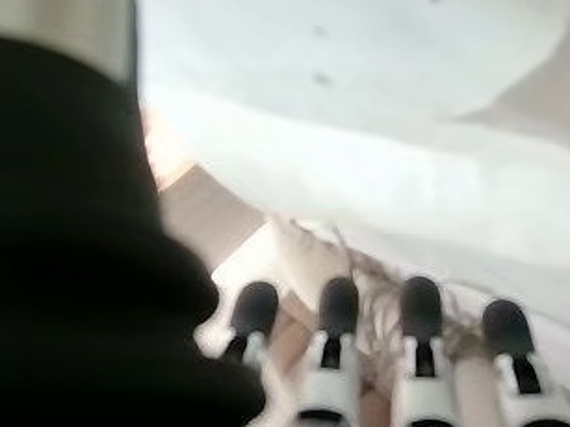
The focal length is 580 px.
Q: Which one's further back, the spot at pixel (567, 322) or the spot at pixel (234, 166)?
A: the spot at pixel (234, 166)
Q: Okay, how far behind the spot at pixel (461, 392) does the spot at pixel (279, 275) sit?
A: 709 millimetres
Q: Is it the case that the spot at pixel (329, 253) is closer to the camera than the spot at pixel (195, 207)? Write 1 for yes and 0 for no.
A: 1
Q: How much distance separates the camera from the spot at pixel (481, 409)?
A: 1146 millimetres
